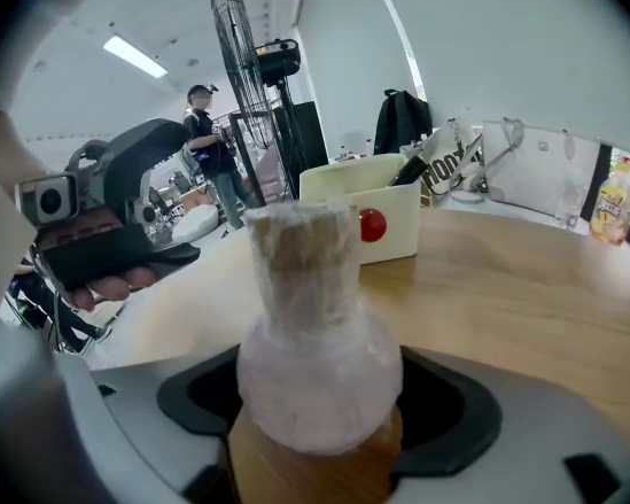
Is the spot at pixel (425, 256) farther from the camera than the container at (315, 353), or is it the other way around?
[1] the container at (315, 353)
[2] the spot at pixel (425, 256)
2
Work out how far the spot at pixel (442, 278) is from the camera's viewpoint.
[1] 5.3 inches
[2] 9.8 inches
1
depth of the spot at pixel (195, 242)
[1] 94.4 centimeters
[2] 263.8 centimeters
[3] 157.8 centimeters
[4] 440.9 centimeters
2
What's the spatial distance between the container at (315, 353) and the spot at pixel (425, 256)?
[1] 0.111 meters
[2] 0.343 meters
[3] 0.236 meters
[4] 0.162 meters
4
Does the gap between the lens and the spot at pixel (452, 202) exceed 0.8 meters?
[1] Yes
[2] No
2
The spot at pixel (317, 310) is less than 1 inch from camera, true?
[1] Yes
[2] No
2
